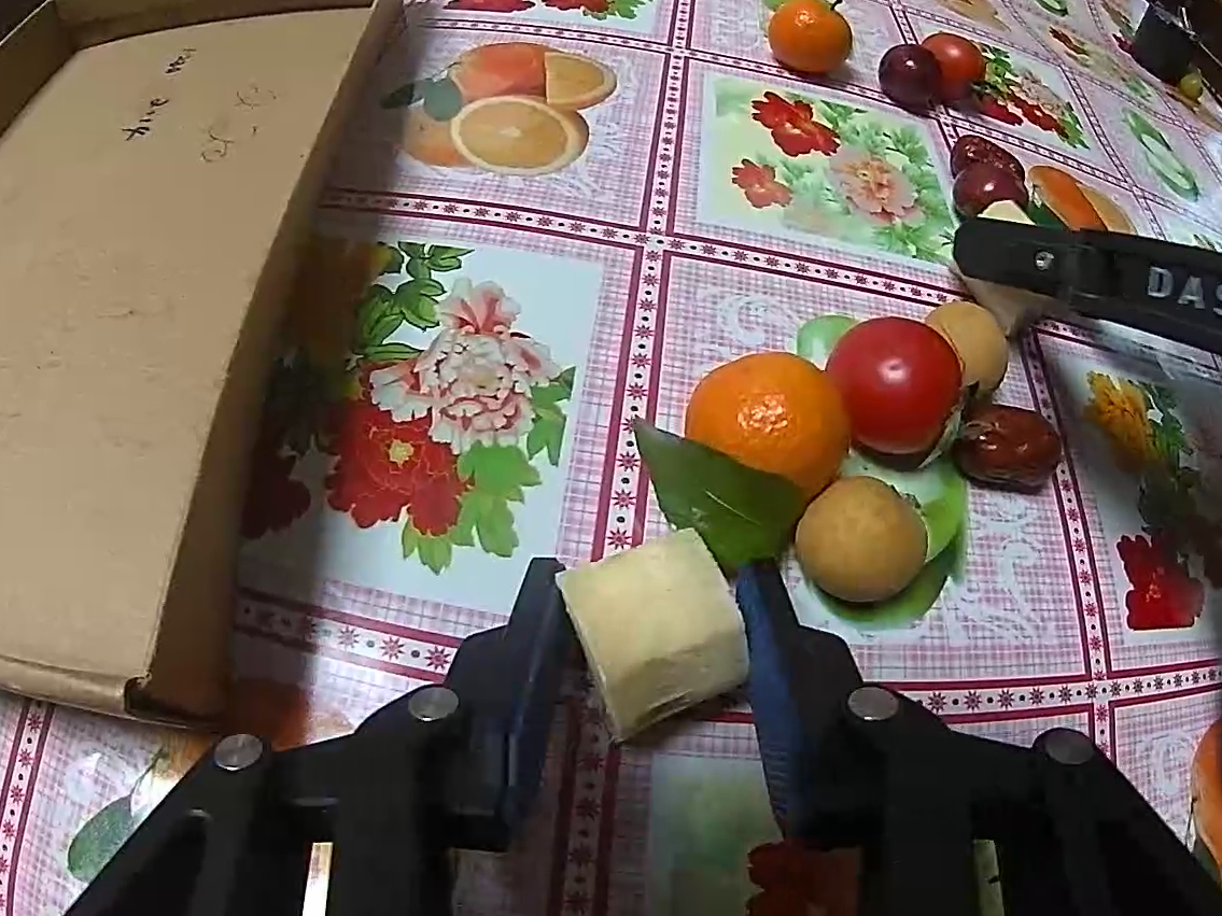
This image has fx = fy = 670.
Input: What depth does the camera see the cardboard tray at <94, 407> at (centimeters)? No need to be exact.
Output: ~12 centimeters.
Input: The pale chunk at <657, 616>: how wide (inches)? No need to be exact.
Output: ~1 inch.
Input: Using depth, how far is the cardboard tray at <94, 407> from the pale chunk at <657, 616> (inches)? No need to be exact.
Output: ~6 inches.
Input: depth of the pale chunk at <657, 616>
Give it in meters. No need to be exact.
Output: ~0.10 meters.
